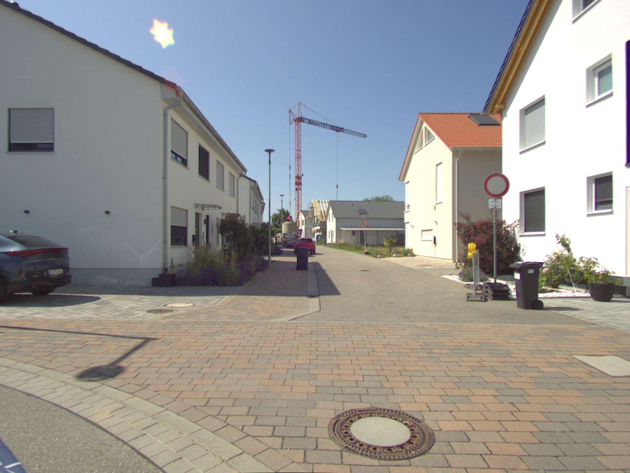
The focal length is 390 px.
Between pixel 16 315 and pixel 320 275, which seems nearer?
pixel 16 315

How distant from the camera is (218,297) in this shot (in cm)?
980

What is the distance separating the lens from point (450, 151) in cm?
2087

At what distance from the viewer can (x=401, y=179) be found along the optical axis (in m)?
30.7

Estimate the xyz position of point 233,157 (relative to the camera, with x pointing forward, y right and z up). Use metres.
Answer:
(20.72, -4.36, 4.12)

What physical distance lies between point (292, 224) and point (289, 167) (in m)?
11.1

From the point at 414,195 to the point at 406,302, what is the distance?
19.7m

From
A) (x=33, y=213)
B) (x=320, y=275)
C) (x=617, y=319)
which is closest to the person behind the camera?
(x=617, y=319)

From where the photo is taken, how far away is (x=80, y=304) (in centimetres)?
822

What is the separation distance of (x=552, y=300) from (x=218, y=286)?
8.69 m

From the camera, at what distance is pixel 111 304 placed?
8.56 meters

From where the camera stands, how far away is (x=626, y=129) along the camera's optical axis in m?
9.67

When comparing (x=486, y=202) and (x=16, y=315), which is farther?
(x=486, y=202)

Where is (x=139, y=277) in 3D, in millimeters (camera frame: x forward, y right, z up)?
(11626, -5315, -1196)

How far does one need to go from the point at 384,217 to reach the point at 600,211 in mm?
56828

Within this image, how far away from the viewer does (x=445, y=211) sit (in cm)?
2168

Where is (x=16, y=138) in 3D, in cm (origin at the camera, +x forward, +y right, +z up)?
(1154, -917, 294)

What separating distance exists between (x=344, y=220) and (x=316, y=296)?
184ft

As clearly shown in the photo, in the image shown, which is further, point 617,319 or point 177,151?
point 177,151

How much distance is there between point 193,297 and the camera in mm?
9924

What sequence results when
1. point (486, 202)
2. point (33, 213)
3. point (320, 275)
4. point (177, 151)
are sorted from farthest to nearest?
1. point (486, 202)
2. point (320, 275)
3. point (177, 151)
4. point (33, 213)

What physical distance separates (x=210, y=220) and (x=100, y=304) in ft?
33.0

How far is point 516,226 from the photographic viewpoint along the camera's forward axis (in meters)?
14.5
